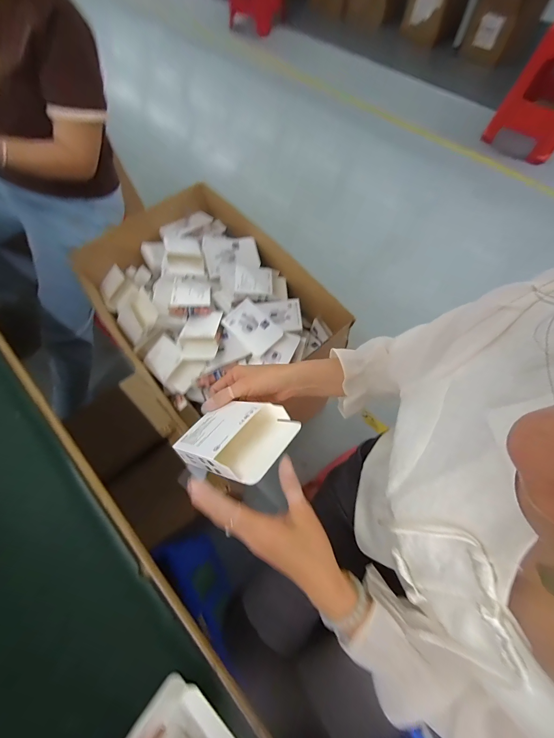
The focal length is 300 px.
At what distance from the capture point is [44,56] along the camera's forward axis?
0.591 metres

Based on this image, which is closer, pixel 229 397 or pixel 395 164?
pixel 229 397

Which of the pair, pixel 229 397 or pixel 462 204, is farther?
pixel 462 204

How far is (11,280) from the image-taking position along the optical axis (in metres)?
1.013

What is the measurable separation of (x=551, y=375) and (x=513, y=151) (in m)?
2.122

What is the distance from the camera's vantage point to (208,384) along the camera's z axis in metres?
0.619

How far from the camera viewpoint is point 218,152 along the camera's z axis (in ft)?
6.615

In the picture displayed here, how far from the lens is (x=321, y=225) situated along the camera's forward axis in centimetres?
193.8

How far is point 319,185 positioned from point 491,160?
932mm

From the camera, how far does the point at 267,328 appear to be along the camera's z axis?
2.237ft

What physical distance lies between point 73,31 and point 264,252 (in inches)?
22.08

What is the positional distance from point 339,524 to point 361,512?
4.5cm

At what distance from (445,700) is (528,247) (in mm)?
1948

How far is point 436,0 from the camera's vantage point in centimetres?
175.4

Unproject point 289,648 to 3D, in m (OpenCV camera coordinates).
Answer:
(0.018, 0.418, 0.444)

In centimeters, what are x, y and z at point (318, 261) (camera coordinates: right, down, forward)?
(28.8, -75.4, 207.3)

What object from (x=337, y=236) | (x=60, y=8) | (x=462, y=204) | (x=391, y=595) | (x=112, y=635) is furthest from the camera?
(x=337, y=236)

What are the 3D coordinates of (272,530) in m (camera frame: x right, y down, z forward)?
(-0.005, 0.151, 0.279)

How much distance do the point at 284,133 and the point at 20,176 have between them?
5.174 ft

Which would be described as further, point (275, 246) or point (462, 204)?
point (462, 204)

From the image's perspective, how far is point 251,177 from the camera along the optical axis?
80.03 inches

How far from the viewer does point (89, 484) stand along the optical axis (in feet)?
1.326

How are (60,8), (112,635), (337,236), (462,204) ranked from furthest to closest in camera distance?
(337,236) > (462,204) > (60,8) > (112,635)
